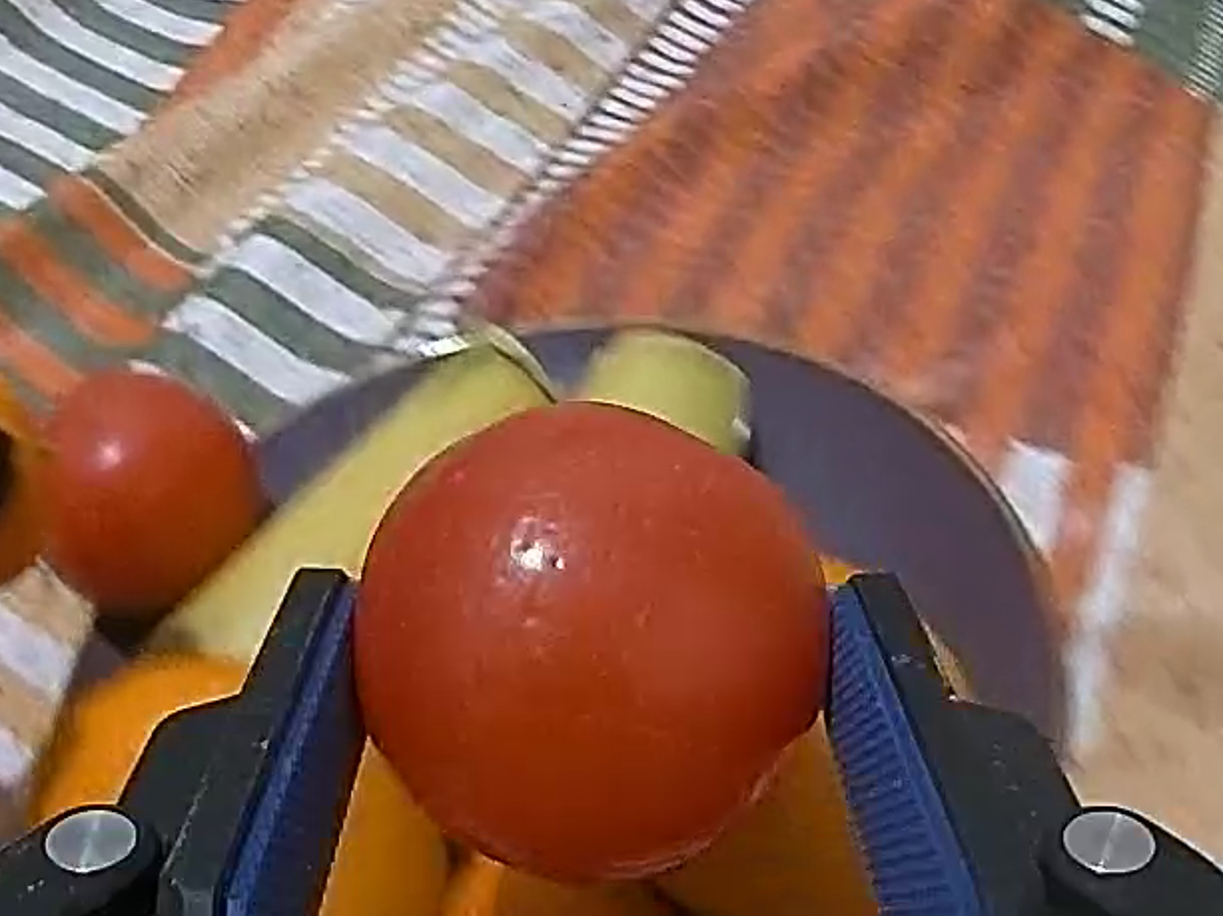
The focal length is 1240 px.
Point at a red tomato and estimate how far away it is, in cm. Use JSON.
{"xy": [595, 611], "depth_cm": 10.2}
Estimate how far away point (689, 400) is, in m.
0.240
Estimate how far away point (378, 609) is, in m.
0.110
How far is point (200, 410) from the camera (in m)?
0.237
